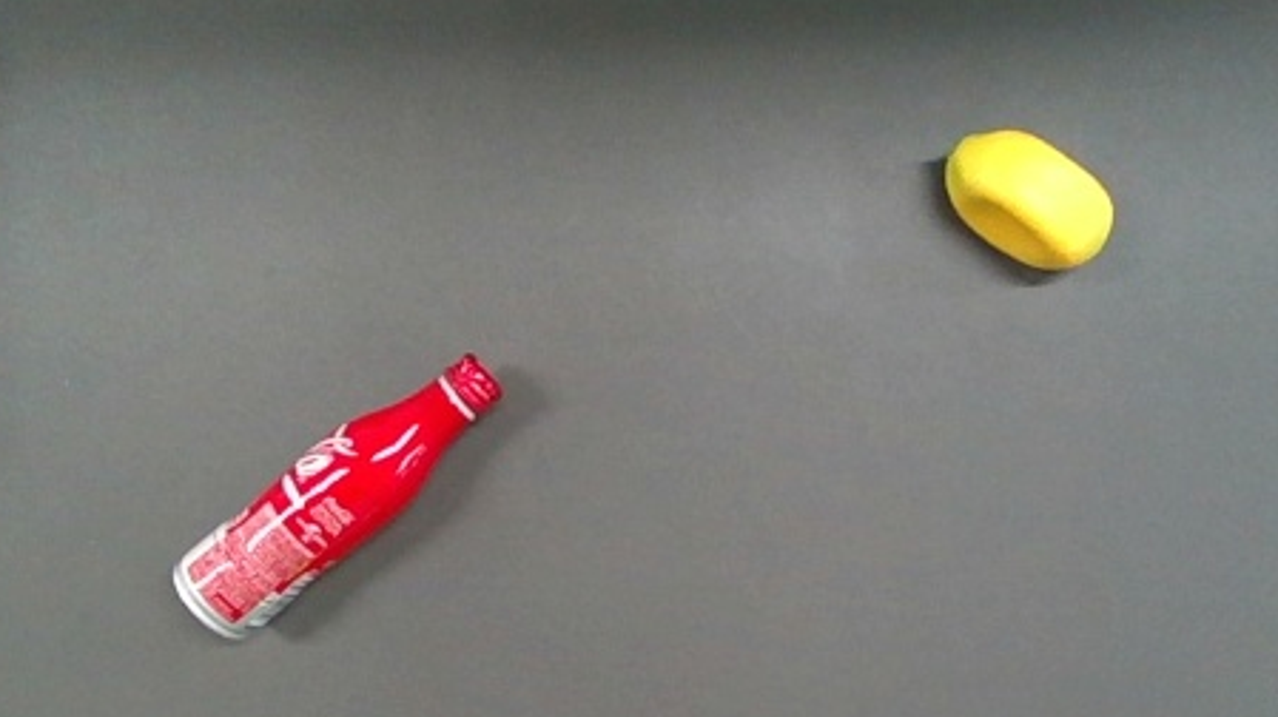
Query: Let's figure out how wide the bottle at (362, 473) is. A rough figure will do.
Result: 2in
